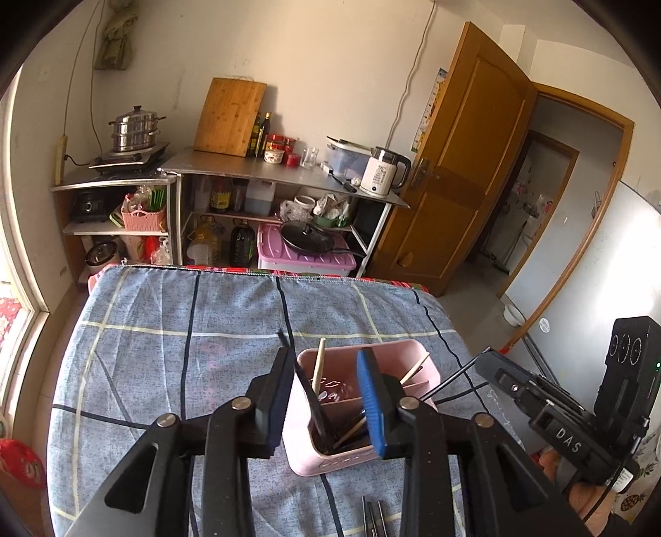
Work out how far the dark chopstick @ (308, 393) is from the camera's viewpoint. 18.8 centimetres
Find the distance between the wooden door @ (454, 165) and the camera. 123.1 centimetres
depth from camera for the pink utensil holder @ (331, 458) 18.4 centimetres
How far does the table stand metal shelves @ (285, 173) lie from the point of view of this shot? 111.2 centimetres
